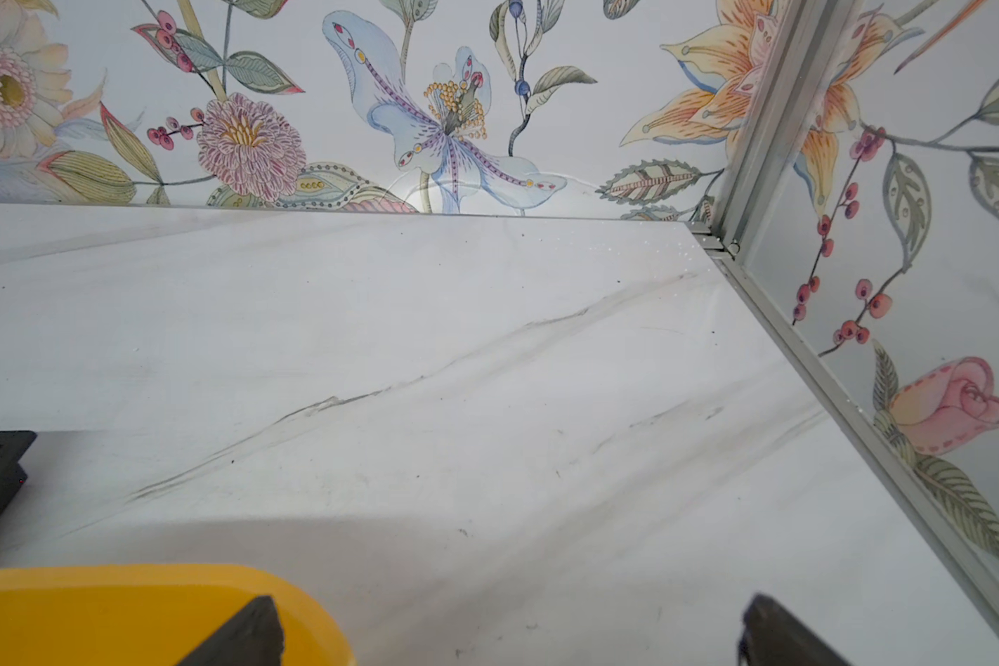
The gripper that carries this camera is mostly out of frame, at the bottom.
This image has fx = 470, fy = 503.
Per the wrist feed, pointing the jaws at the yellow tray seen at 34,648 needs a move down.
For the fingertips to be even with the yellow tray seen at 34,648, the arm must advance 0.8 in.
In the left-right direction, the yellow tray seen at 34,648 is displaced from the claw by 5.0 in to the left.
